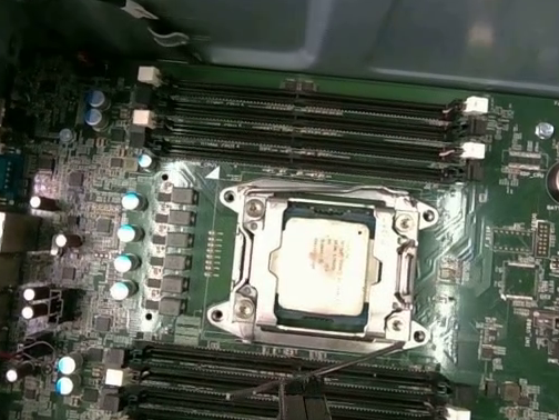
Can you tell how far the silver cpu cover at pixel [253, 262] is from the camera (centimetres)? 20.1 centimetres
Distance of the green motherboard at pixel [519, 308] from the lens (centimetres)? 20.6 centimetres
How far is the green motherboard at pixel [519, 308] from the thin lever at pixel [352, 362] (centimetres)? 8.3 centimetres
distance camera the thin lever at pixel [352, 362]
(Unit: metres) 0.200 metres
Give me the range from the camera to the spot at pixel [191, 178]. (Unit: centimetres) 20.9 centimetres
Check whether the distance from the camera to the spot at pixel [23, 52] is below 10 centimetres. no
